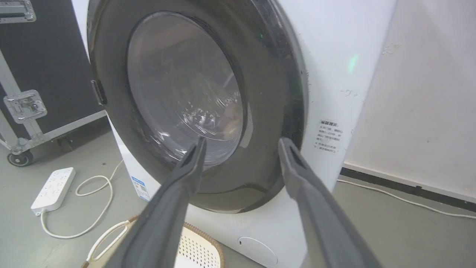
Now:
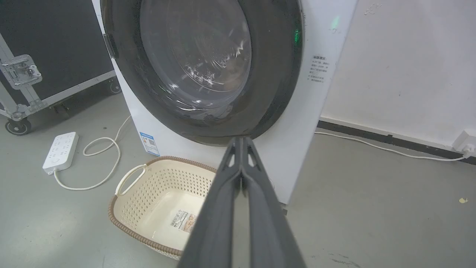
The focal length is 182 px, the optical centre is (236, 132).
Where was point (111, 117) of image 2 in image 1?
[112, 152]
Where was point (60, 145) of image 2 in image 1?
[54, 182]
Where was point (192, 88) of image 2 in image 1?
[187, 136]
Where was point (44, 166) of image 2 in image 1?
[33, 206]
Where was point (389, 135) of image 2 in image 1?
[418, 187]
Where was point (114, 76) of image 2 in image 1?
hidden
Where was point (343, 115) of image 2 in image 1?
[361, 161]
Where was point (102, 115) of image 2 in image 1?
[104, 149]
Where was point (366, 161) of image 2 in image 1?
[392, 219]
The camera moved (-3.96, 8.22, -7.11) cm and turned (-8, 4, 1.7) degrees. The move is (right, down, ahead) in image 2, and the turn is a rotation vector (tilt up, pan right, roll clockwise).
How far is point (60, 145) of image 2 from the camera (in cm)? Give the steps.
In image 1: (54, 182)
Lens distortion: too large to triangulate
Depth by eye ≈ 81.3 cm
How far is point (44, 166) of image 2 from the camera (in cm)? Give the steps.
In image 1: (33, 206)
Lens distortion: too large to triangulate
Depth by eye ≈ 70.5 cm
